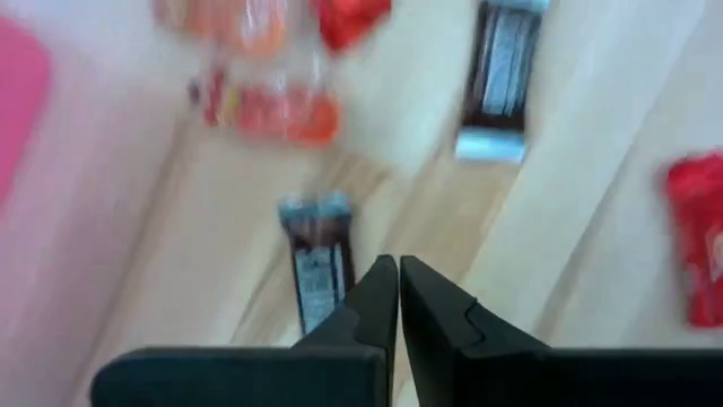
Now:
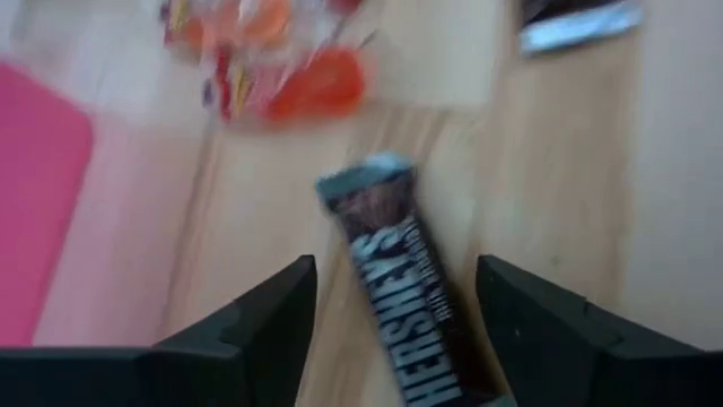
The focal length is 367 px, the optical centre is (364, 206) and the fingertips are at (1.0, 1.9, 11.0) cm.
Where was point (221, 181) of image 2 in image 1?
[194, 174]
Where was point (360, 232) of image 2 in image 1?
[302, 245]
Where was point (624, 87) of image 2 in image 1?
[501, 198]
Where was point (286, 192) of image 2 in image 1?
[248, 199]
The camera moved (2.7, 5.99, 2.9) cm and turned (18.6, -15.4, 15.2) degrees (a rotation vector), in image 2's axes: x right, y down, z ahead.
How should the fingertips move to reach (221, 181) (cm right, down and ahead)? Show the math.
Match in image 1: (194, 174)
Lens distortion: small
With the camera's turn undone = (194, 174) rotated by (-18.6, 15.4, -15.2) degrees = (311, 324)
Disparity in y = 324 - 181 = 143 px
Pixels from centre = 324 - 206 = 118 px
Depth = (focal length · move down - pixels from centre · move ahead) / disparity = (367 · 5.99 - 118 · 2.9) / 143 = (2198.33 - 342.2) / 143 = 1856.13 / 143 = 13.0 cm
Right of the camera = (x - centre x) · depth / focal length = (221 - 364) · 13.0 / 367 = -5.1 cm
Down from the camera = (y - centre y) · depth / focal length = (181 - 206) · 13.0 / 367 = -0.9 cm
Offset = (right, down, depth) - fingertips = (-5.1, -0.9, 13.0) - (1.0, 1.9, 11.0) = (-6.1, -2.8, 2.0) cm
Between the fingers? no
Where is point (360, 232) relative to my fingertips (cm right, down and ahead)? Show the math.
Match in image 1: (302, 245)
Lens distortion: small
With the camera's turn undone = (302, 245) rotated by (-18.6, 15.4, -15.2) degrees = (430, 376)
Disparity in y = 376 - 232 = 144 px
Pixels from centre = 376 - 206 = 170 px
Depth = (focal length · move down - pixels from centre · move ahead) / disparity = (367 · 5.99 - 170 · 2.9) / 144 = (2198.33 - 493) / 144 = 1705.33 / 144 = 11.8 cm
Right of the camera = (x - centre x) · depth / focal length = (360 - 364) · 11.8 / 367 = -0.1 cm
Down from the camera = (y - centre y) · depth / focal length = (232 - 206) · 11.8 / 367 = 0.8 cm
Offset = (right, down, depth) - fingertips = (-0.1, 0.8, 11.8) - (1.0, 1.9, 11.0) = (-1.1, -1.1, 0.8) cm
Between the fingers? maybe
